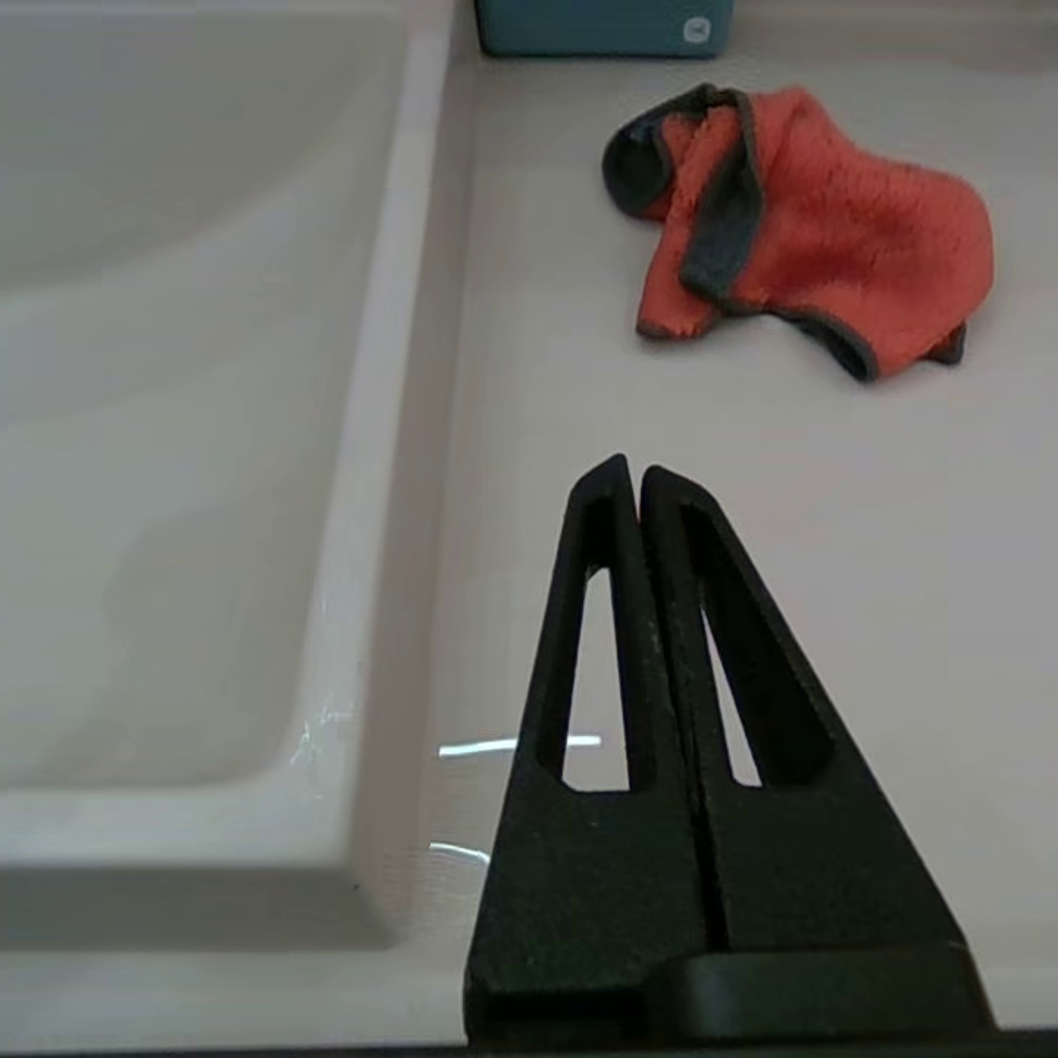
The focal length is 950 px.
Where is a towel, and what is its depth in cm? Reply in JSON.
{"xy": [807, 234], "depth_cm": 31.9}
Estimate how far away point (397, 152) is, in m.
0.313
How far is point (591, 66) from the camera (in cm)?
44.0
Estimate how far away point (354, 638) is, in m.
0.224
